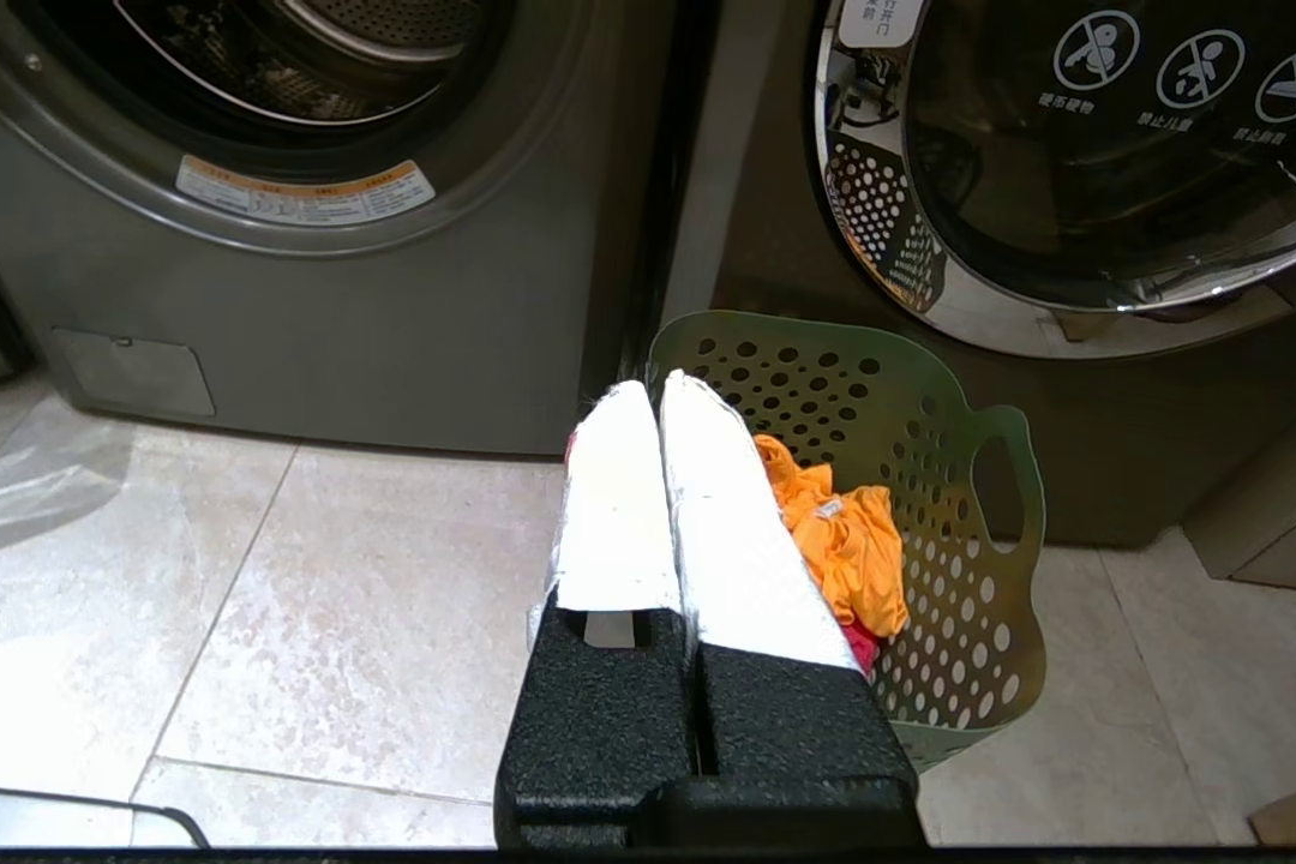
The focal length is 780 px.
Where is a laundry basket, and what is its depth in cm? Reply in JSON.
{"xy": [837, 388], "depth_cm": 76.4}
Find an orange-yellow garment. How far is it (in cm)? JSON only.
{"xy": [843, 529], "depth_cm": 71.2}
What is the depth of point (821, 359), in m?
0.743
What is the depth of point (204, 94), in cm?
75.6
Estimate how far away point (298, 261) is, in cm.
75.5
